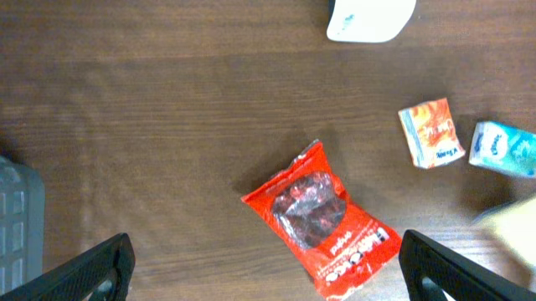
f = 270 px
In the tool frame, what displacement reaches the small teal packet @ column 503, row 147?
28.6 centimetres right / 6.8 centimetres down / 22.6 centimetres forward

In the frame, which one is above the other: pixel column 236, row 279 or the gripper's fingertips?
the gripper's fingertips

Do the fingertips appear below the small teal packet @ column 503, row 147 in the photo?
yes

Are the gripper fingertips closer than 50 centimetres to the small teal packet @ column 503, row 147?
yes

